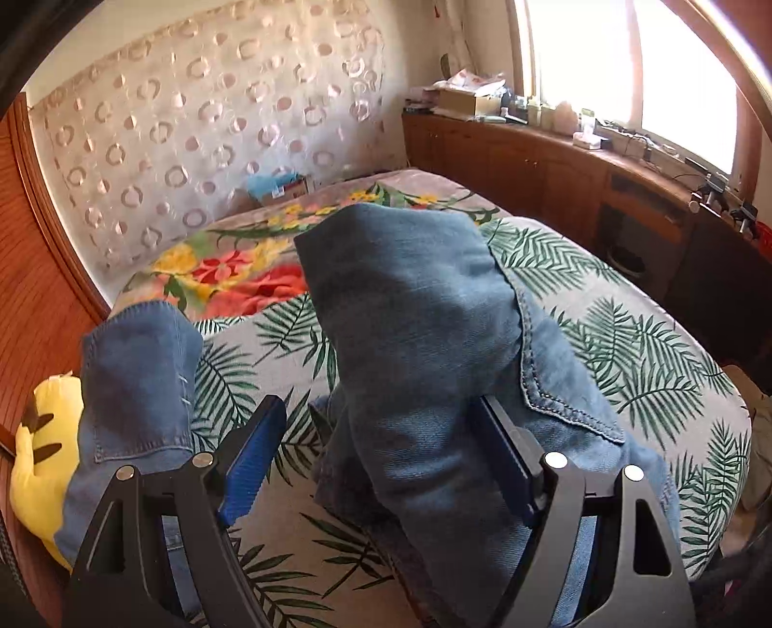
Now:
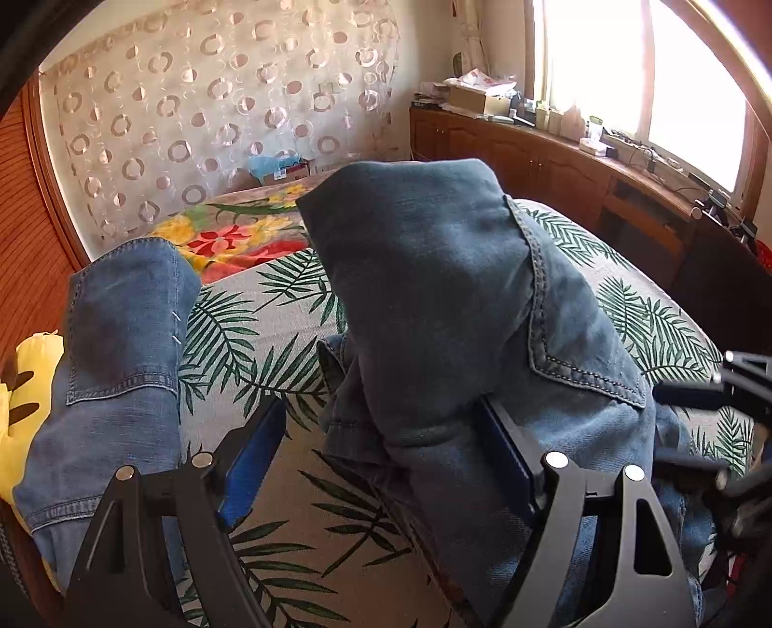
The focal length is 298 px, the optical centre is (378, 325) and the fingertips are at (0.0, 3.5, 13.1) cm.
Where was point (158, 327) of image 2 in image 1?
[169, 391]
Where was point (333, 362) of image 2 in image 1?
[323, 420]
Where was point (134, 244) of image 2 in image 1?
[136, 309]
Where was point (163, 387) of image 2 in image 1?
[180, 447]
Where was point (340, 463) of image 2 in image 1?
[333, 506]
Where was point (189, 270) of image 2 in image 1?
[191, 328]
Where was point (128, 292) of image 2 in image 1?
[137, 357]
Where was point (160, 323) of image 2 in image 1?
[169, 387]
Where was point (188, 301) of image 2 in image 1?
[192, 360]
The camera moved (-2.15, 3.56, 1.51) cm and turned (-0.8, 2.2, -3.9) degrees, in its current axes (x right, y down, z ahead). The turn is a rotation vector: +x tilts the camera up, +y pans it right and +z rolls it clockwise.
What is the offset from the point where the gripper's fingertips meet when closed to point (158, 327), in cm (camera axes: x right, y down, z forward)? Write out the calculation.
Match in image 1: (169, 391)
Lens distortion: too large to triangulate
Depth ~ 15.6 cm
Right of the camera ~ -14.4 cm
Down from the camera ~ 0.1 cm
From the fingertips = (right, down, depth) - fingertips = (-14.4, 0.1, 15.6) - (0.0, 3.5, 13.1) = (-14.4, -3.4, 2.5) cm
Would closing now pinch that exact spot? no
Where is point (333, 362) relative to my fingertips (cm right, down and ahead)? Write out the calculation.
Match in image 1: (323, 420)
Lens distortion: too large to triangulate
Depth ~ 17.2 cm
Right of the camera = (x - centre x) * depth / focal length = (333 - 378) * 17.2 / 298 = -2.6 cm
Down from the camera = (y - centre y) * depth / focal length = (362 - 325) * 17.2 / 298 = 2.1 cm
From the fingertips = (right, down, depth) - fingertips = (-2.6, 2.1, 17.2) - (0.0, 3.5, 13.1) = (-2.6, -1.4, 4.1) cm
Would closing now pinch that exact spot? no
